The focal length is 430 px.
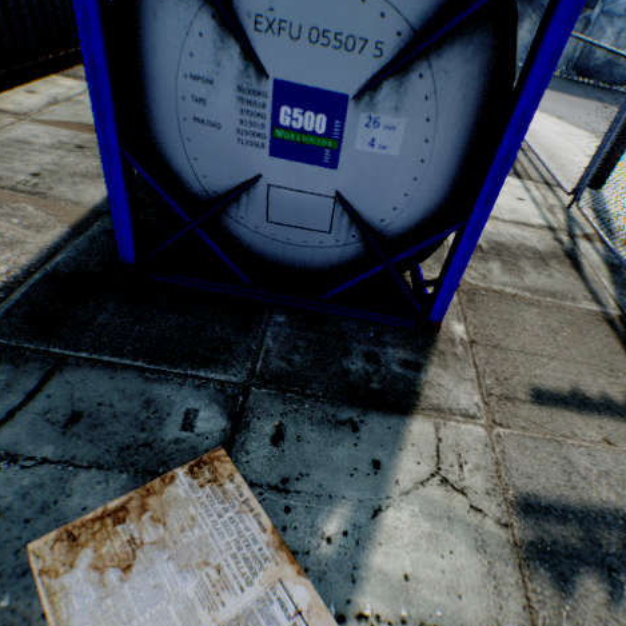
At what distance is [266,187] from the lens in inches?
131

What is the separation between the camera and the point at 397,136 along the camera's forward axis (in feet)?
9.76

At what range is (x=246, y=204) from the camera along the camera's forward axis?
11.4 feet

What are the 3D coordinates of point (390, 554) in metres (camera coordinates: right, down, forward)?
(0.46, 1.40, 2.40)

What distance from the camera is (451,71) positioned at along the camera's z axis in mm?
2765

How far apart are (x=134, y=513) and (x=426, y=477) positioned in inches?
70.9

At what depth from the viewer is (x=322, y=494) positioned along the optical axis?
2.64m

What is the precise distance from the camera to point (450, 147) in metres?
3.06

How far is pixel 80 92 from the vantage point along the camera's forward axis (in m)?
7.42

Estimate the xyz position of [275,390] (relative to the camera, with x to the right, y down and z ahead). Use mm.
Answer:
(-266, 586, 3222)

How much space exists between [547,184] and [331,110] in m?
6.59

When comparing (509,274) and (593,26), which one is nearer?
(509,274)

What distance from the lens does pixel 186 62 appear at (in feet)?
9.64

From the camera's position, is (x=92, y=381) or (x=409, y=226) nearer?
(x=92, y=381)

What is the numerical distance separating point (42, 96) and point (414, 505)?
7862 mm

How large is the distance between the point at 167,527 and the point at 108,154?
2622 millimetres

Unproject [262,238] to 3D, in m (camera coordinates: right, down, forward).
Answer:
(-0.41, -0.63, 3.72)

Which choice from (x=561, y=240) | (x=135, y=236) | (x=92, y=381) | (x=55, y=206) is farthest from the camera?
(x=561, y=240)

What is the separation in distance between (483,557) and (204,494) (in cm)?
171

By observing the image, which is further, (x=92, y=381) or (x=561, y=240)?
(x=561, y=240)

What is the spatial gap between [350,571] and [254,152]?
9.15 feet

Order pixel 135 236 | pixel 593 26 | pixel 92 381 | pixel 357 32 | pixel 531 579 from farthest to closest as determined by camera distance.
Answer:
pixel 593 26 → pixel 135 236 → pixel 92 381 → pixel 357 32 → pixel 531 579

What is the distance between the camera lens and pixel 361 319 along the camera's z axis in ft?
13.1
